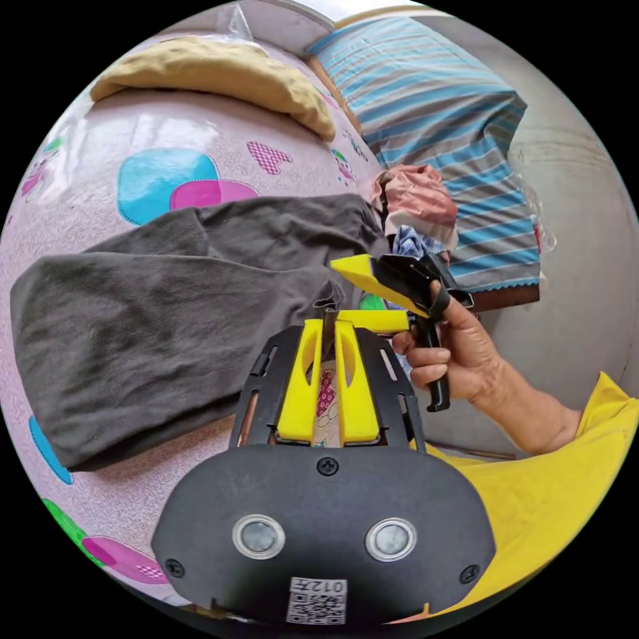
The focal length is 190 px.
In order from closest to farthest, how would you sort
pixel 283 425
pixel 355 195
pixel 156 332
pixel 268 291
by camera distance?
pixel 283 425 → pixel 156 332 → pixel 268 291 → pixel 355 195

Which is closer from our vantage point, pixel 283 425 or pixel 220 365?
pixel 283 425

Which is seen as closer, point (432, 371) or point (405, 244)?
point (432, 371)

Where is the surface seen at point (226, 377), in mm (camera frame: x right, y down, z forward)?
(-91, 49, 160)

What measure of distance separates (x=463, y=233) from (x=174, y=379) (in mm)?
1144

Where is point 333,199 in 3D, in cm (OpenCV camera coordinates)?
(2.2, -24.9, 32.1)

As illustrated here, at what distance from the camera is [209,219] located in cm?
16.8

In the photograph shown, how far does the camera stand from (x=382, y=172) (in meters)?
0.52

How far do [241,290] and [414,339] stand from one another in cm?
19.9

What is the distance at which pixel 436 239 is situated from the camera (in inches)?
23.40

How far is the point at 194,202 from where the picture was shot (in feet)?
0.54

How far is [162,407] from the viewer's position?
115mm

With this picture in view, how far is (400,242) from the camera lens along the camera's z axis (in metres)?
0.53

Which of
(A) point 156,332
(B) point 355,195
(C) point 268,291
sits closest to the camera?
(A) point 156,332

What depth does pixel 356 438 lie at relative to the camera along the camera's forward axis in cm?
6.1

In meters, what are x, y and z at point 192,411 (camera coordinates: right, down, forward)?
(-0.116, 0.075, 0.131)

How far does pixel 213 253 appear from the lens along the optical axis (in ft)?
0.56

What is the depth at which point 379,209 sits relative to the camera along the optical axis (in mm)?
562

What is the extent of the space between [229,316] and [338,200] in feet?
1.03

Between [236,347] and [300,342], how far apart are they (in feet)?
0.35

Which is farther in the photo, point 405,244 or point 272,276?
point 405,244

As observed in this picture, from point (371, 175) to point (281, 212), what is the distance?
671 millimetres

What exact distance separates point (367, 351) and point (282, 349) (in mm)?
45
